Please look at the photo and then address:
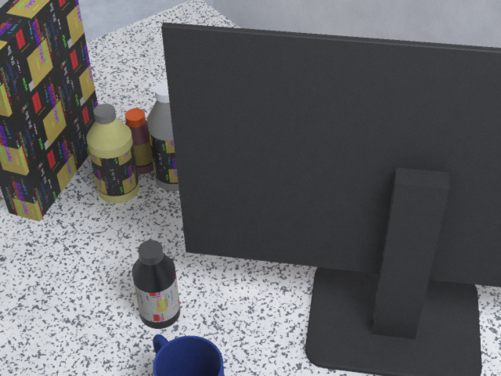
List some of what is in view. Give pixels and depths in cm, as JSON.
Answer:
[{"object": "bottle", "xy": [156, 286], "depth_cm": 98.2}, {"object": "monitor", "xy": [347, 182], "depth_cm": 87.8}]

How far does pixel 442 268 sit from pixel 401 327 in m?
0.101

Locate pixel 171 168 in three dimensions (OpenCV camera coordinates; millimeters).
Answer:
(-118, -29, 1193)

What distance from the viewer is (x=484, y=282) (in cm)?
95.8

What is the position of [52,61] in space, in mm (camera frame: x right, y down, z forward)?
(-278, -177, 1113)

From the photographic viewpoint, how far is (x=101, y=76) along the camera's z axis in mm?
1439

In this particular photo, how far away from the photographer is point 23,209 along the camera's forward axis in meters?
1.177

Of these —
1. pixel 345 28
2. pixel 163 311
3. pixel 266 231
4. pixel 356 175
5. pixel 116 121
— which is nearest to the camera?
pixel 356 175

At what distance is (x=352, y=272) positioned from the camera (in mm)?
1093

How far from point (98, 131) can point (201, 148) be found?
30.4cm

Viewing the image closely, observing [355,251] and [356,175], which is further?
[355,251]

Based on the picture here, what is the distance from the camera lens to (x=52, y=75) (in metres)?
1.121

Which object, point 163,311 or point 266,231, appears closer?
point 266,231

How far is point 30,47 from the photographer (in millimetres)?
1054

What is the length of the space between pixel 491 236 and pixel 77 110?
0.646 metres

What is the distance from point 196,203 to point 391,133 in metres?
0.252

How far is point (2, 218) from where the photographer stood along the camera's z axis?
3.907 ft

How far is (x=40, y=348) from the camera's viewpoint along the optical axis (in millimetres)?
1026
